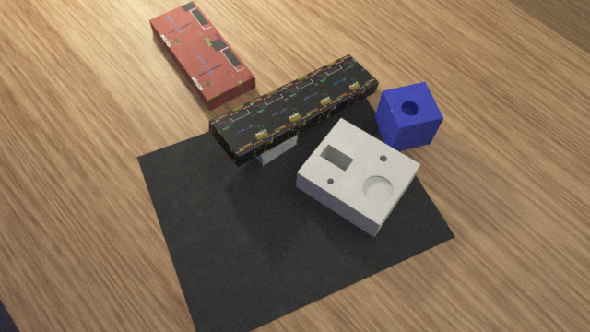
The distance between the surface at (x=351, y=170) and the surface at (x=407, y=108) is 13 centimeters.
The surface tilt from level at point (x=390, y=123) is 90 deg.
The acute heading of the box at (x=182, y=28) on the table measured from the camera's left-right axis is 56 deg.
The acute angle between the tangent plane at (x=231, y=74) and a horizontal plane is 0 deg.
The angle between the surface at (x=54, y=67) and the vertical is 90 deg.
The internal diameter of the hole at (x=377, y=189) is 4 centimeters.
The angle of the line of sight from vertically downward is 29 deg.
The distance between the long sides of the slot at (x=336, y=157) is 2 centimeters.
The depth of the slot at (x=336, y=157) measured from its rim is 3 centimeters.
